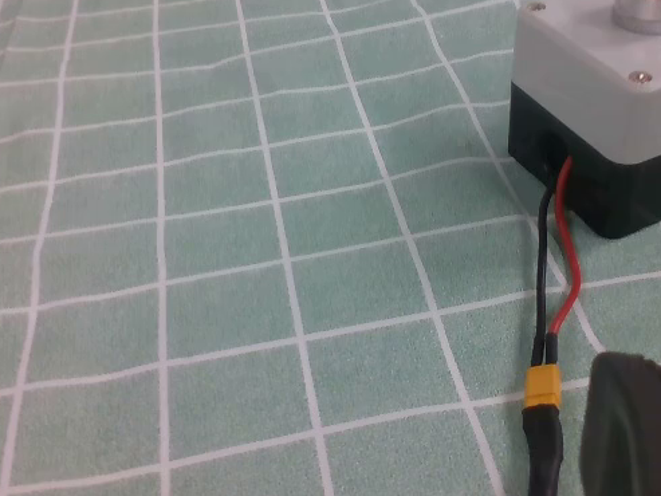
Along the camera's viewing axis, pixel <50, 268> is 32.9 cm out.
In camera coordinates, the yellow connector at pixel <541, 389> has a depth of 25.4 cm.
The direct distance between the yellow connector at pixel <541, 389> and pixel <465, 384> works out to 2.5 cm.
